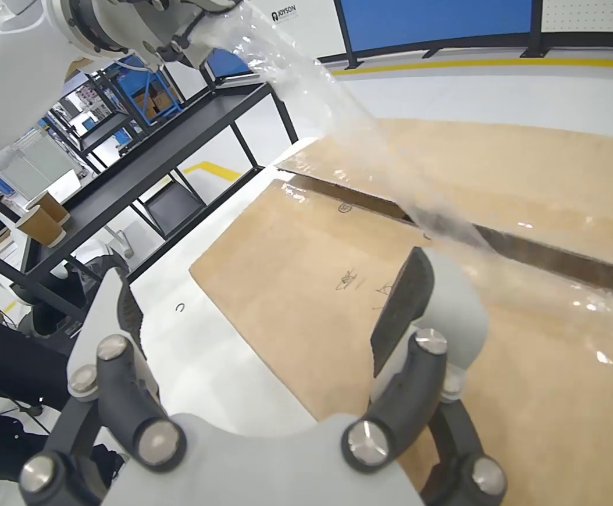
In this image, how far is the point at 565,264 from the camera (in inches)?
5.12

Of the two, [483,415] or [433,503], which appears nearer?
[433,503]

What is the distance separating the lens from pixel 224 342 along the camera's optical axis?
1.229 ft

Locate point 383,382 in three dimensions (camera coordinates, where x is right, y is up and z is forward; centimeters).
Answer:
(2.1, -3.6, 8.2)

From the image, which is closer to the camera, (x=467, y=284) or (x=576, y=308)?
(x=467, y=284)

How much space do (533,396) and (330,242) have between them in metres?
0.120

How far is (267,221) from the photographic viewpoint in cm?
22.9

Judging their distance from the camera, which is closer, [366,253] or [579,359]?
[579,359]

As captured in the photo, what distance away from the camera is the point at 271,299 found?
18.0 cm

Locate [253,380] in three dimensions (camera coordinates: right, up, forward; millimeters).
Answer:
(-62, -150, 326)

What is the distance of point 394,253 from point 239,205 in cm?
47.5

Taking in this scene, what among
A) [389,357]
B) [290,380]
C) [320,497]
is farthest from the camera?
[290,380]

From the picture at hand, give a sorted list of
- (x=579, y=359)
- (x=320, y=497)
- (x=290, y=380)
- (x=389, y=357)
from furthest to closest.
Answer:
(x=290, y=380), (x=579, y=359), (x=389, y=357), (x=320, y=497)

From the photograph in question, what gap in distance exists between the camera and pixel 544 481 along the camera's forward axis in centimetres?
9.3

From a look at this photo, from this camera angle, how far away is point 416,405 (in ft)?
0.224

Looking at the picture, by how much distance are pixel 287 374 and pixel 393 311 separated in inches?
3.00

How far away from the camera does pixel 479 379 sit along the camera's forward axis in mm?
119

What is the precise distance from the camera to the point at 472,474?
6.8cm

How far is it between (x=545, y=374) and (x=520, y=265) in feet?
0.156

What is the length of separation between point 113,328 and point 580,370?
0.535 feet

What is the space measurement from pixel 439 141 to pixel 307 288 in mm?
156

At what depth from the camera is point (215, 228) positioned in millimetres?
565

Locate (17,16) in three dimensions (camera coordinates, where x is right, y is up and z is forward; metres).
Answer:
(-0.247, 0.203, 0.186)
